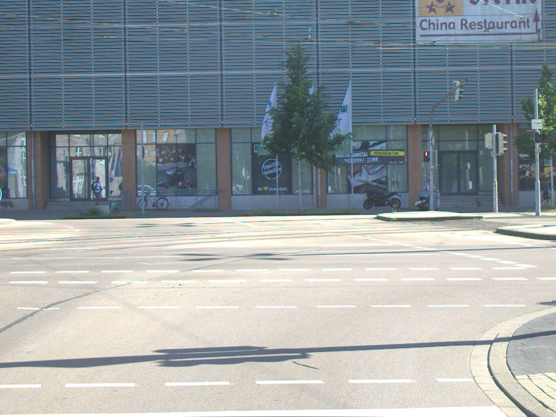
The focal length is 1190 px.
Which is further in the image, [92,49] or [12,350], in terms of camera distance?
[92,49]

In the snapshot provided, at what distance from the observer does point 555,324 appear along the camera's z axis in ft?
41.1

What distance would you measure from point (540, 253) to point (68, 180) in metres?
49.7

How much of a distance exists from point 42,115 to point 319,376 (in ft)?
195

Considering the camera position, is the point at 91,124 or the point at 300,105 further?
the point at 91,124

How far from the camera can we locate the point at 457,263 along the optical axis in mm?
20507

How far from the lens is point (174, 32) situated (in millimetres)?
66432

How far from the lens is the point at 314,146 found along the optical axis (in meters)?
57.8

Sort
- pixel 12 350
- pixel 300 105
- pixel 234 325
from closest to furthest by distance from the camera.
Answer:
pixel 12 350, pixel 234 325, pixel 300 105

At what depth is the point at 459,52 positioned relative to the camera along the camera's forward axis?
216 ft

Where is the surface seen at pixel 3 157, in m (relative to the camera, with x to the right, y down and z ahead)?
(-15.53, -2.86, 67.40)

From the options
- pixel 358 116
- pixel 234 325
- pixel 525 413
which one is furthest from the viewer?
pixel 358 116

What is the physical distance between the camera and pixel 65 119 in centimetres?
6677

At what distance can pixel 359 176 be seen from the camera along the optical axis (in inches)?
2627

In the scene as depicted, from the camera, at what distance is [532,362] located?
10009 mm

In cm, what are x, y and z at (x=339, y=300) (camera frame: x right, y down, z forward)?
(77, 114, 1490)

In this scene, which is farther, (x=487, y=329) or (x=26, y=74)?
(x=26, y=74)

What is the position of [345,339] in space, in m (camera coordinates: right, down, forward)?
(0.65, 1.26, 11.53)

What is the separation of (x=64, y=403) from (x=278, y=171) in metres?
58.9

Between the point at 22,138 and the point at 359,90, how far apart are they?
19334 millimetres

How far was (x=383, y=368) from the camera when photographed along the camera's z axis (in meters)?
9.85

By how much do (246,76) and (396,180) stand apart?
33.3 feet

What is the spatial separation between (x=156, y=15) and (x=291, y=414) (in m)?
60.4
